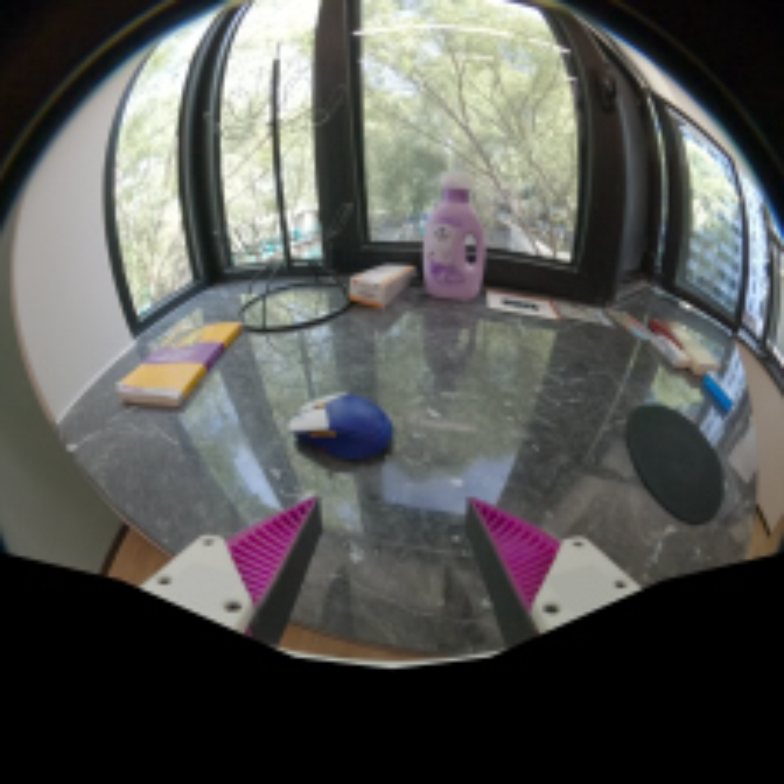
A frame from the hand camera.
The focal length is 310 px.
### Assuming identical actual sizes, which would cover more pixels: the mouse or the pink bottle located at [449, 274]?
the mouse

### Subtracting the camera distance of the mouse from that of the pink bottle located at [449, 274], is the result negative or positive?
positive

